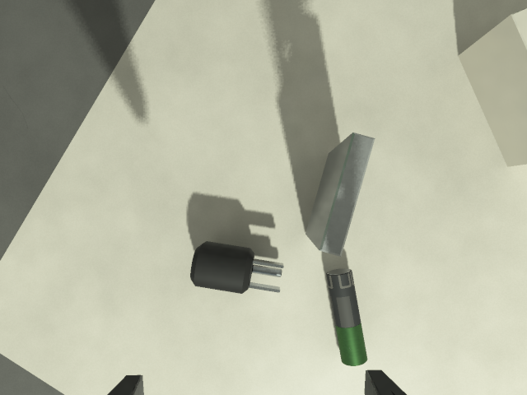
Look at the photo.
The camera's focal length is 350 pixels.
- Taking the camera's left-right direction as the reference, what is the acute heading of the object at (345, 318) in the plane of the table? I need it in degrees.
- Around 80°
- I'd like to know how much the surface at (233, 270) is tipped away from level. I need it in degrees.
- Around 6°
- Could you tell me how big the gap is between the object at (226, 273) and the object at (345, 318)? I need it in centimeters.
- Around 2.5 centimeters
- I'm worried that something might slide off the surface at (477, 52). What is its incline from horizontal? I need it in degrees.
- Around 90°
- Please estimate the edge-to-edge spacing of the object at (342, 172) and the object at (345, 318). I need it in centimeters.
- Around 1.9 centimeters
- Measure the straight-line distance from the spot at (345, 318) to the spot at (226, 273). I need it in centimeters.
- Around 6.9 centimeters
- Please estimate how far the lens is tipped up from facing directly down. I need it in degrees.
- Around 2°
